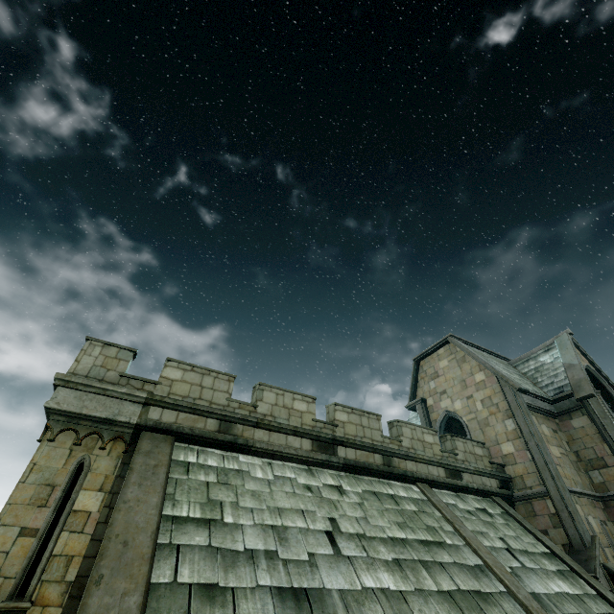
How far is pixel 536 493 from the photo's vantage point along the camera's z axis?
490 inches

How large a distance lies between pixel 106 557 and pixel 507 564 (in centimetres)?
1039

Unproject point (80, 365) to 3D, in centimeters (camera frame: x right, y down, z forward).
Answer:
(-598, 153, 809)

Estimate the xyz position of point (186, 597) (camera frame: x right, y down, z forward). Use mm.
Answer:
(-1883, 4538, 4801)

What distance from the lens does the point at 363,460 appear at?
10.5 m

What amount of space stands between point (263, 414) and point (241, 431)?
89 cm

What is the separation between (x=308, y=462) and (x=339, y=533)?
97.9 inches

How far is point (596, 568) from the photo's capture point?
32.2 feet

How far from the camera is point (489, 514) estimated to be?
11289 millimetres

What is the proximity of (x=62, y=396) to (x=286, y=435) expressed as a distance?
6.05m

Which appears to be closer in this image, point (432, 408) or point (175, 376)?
point (175, 376)

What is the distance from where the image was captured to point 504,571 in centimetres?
827

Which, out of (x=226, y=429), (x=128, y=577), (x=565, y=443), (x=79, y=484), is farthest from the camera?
(x=565, y=443)

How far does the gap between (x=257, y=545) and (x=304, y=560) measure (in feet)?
3.38

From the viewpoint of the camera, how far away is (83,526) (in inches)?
257

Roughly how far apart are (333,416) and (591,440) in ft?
40.3

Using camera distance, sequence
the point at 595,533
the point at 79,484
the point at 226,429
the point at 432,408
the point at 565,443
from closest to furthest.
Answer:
the point at 79,484 < the point at 226,429 < the point at 595,533 < the point at 565,443 < the point at 432,408

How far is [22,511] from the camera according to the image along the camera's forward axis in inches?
245

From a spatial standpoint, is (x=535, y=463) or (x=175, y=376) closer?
(x=175, y=376)

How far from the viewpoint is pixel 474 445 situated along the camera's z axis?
13.8m

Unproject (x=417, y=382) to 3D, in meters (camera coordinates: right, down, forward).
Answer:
(7.35, 4.99, 20.36)

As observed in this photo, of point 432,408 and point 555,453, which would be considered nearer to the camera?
point 555,453

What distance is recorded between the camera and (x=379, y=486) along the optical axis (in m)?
10.1
